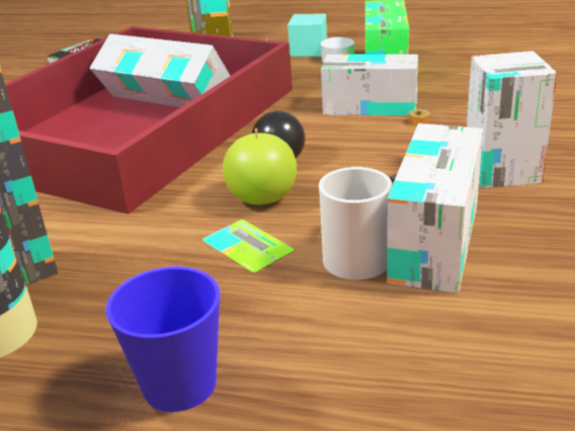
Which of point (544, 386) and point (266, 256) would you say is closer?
point (544, 386)

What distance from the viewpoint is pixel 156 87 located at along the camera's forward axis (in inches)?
40.81

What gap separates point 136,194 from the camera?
0.815m

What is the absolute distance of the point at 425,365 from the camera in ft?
1.879

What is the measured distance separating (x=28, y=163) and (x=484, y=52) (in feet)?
2.483

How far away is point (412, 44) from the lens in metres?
1.255

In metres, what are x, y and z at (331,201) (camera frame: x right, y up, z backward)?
(0.040, 0.012, -0.643)

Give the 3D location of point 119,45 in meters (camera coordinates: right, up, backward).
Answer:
(-0.251, 0.255, -1.067)

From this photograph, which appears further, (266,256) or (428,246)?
(266,256)

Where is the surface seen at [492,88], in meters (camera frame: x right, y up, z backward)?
(0.215, 0.133, -0.744)

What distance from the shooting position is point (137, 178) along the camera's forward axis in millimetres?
811

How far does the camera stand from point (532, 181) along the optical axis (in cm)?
80.5

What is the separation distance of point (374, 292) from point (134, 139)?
331 millimetres

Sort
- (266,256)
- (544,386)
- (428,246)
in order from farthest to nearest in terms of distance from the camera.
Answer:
(266,256) → (428,246) → (544,386)

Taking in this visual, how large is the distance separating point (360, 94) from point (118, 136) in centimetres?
34.0

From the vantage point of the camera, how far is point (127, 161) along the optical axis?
2.588ft

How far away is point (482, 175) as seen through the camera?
798 mm

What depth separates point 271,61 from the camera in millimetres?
1029

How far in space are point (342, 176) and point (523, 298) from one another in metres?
0.200

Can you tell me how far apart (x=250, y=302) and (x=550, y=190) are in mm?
370

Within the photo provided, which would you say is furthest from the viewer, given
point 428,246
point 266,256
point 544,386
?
point 266,256

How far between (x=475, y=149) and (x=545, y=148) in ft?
0.467
